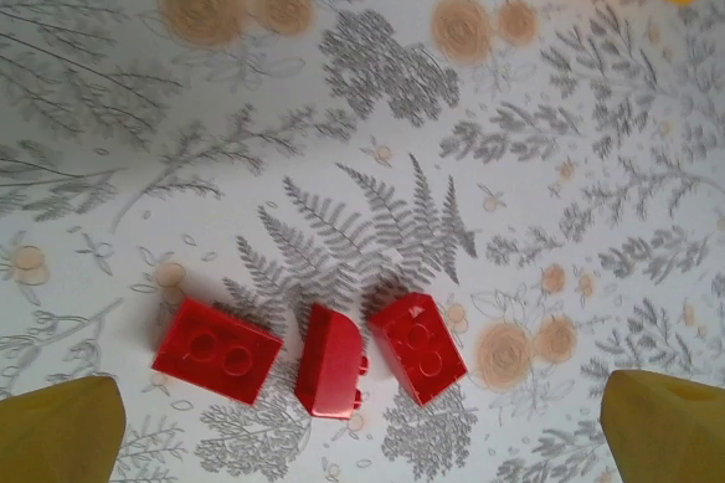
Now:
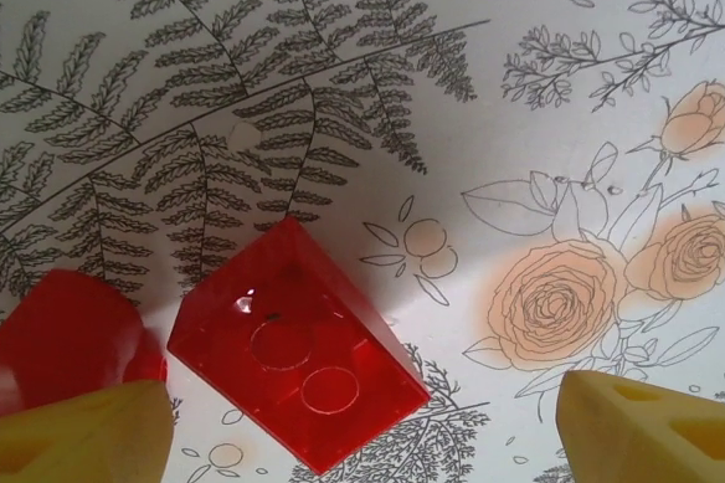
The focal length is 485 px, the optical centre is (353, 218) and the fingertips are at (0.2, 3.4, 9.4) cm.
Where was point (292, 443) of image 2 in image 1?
[415, 387]
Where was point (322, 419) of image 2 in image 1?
[426, 378]
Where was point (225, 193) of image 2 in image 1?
[386, 280]
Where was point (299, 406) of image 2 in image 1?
[418, 369]
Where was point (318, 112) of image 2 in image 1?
[424, 253]
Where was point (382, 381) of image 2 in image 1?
[450, 362]
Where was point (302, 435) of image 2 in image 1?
[418, 384]
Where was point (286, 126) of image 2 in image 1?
[412, 257]
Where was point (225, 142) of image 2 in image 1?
[390, 259]
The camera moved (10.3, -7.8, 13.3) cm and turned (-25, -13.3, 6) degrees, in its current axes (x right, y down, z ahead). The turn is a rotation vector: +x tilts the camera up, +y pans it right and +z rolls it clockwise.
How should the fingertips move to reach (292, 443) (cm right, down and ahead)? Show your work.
In image 1: (415, 387)
Lens distortion: small
Without the rotation = (415, 387) rotated by (25, 13.3, -6) degrees = (537, 158)
Disparity in y = 158 - 443 = -285 px
Pixels from centre = 158 - 218 = -60 px
Depth = (focal length * move down - pixels from centre * move ahead) / disparity = (485 * (-7.8) - (-60) * 13.3) / (-285) = (-3783 - (-798)) / (-285) = -2985 / (-285) = 10.5 cm
Right of the camera = (x - centre x) * depth / focal length = (292 - 353) * 10.5 / 485 = -1.3 cm
Down from the camera = (y - centre y) * depth / focal length = (443 - 218) * 10.5 / 485 = 4.9 cm
From the fingertips = (right, down, depth) - fingertips = (-1.3, 4.9, 10.5) - (0.2, 3.4, 9.4) = (-1.5, 1.5, 1.1) cm
Would the fingertips close on that exact spot? no
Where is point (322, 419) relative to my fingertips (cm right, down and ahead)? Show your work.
In image 1: (426, 378)
Lens distortion: small
Without the rotation = (426, 378) rotated by (25, 13.3, -6) degrees = (549, 148)
Disparity in y = 148 - 419 = -271 px
Pixels from centre = 148 - 218 = -70 px
Depth = (focal length * move down - pixels from centre * move ahead) / disparity = (485 * (-7.8) - (-70) * 13.3) / (-271) = (-3783 - (-931)) / (-271) = -2852 / (-271) = 10.5 cm
Right of the camera = (x - centre x) * depth / focal length = (322 - 353) * 10.5 / 485 = -0.7 cm
Down from the camera = (y - centre y) * depth / focal length = (419 - 218) * 10.5 / 485 = 4.4 cm
From the fingertips = (right, down, depth) - fingertips = (-0.7, 4.4, 10.5) - (0.2, 3.4, 9.4) = (-0.9, 1.0, 1.1) cm
Would the fingertips close on that exact spot? maybe
